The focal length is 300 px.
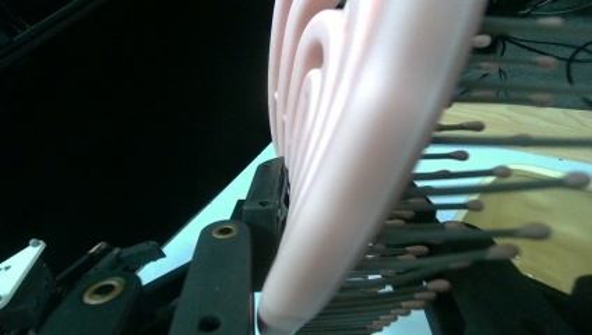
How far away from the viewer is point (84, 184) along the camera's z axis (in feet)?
2.789

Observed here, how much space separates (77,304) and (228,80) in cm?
105.8

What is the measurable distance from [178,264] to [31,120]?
0.633 metres

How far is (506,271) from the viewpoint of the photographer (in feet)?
0.192

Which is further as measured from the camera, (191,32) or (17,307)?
(191,32)

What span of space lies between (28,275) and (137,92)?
726 mm

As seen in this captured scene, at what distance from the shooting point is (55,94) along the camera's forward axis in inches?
30.24

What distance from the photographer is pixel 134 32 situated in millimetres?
836

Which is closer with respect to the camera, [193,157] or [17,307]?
[17,307]

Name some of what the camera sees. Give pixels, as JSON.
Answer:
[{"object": "brush", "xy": [349, 140]}]

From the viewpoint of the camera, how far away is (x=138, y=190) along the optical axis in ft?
3.100

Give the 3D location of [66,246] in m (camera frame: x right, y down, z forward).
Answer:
(-0.657, 0.228, 0.862)

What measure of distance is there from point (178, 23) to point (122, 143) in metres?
0.390

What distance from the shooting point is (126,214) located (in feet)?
3.084

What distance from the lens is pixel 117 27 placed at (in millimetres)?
812

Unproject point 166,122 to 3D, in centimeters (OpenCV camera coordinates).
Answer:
(-40.2, -14.0, 94.5)

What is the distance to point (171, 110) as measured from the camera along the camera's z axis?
0.945 meters
